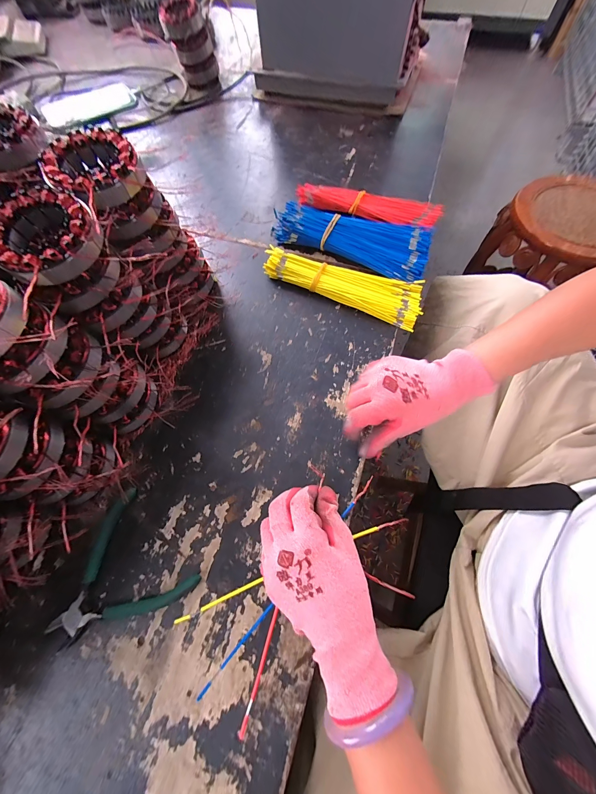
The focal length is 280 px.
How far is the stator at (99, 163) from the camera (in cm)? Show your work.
Edges: (41, 171), (145, 171)
Real span across the view ≈ 10.3 cm
Apparent span = 145 - 41 = 104 px
Distance = focal length · real span / apparent span = 280 · 10.3 / 104 = 27.7 cm
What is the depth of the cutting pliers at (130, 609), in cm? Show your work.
Edges: (135, 488), (46, 632)
Real span across the view ≈ 18.1 cm
Apparent span = √((135 - 46)² + (632 - 488)²) = 169 px
Distance = focal length · real span / apparent span = 280 · 18.1 / 169 = 30.0 cm
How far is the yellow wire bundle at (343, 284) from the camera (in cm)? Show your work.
Edges: (263, 271), (421, 307)
Real span across the view ≈ 24.6 cm
Apparent span = √((421 - 263)² + (307 - 271)²) = 162 px
Distance = focal length · real span / apparent span = 280 · 24.6 / 162 = 42.5 cm
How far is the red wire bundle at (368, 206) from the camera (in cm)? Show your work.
Edges: (295, 191), (439, 218)
Real span across the view ≈ 25.3 cm
Apparent span = √((439 - 295)² + (218 - 191)²) = 147 px
Distance = focal length · real span / apparent span = 280 · 25.3 / 147 = 48.2 cm
